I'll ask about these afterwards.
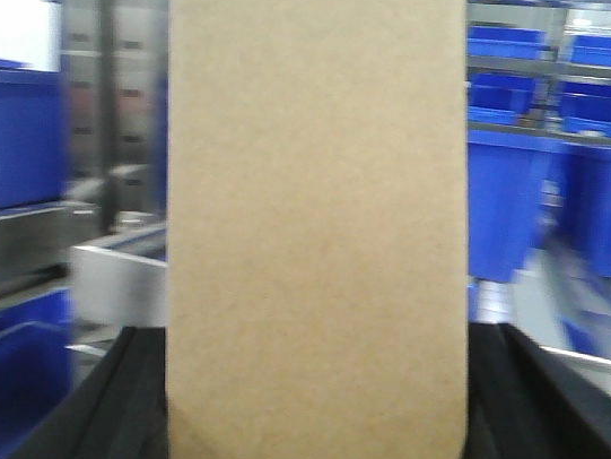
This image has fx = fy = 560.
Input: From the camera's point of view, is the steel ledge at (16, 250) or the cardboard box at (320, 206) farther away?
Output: The steel ledge
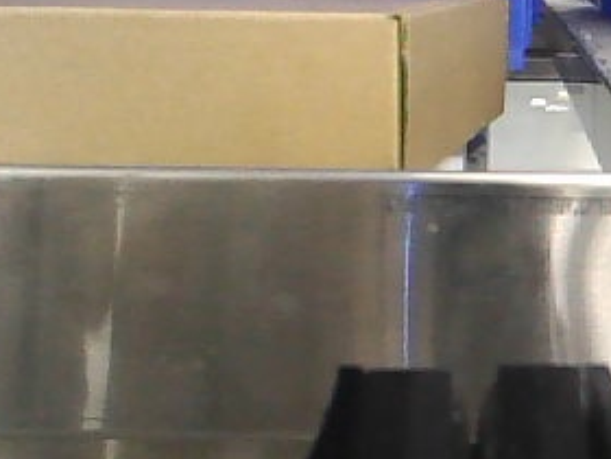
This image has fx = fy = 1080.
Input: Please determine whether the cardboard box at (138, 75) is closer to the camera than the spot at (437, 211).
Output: No
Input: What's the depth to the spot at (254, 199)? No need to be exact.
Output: 26 centimetres
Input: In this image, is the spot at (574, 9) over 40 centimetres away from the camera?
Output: Yes
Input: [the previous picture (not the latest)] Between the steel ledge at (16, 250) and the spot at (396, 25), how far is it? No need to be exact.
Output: 62 centimetres
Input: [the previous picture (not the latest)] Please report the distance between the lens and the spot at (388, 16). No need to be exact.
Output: 9 centimetres
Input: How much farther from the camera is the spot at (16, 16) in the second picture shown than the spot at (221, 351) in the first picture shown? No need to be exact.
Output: 27 centimetres
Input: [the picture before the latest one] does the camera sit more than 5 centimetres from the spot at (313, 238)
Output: Yes
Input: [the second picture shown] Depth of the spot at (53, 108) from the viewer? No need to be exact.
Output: 37 centimetres
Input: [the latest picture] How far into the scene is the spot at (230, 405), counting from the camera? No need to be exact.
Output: 27 centimetres
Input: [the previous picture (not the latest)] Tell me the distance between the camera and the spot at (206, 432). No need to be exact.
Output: 9 centimetres
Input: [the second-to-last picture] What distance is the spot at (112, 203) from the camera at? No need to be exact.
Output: 67 centimetres
